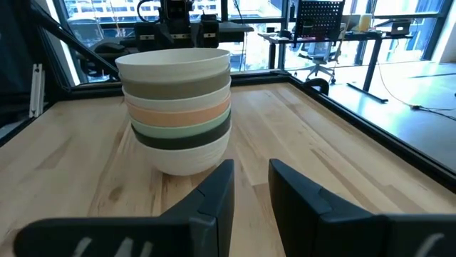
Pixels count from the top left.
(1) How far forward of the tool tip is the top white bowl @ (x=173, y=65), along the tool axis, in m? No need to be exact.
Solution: 0.16
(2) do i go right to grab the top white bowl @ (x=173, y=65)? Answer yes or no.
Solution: No.
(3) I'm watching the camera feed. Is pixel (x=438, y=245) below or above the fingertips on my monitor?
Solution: Below.
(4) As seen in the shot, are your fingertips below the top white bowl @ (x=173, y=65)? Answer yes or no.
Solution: Yes.
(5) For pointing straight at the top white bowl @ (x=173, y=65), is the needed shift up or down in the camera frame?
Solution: up
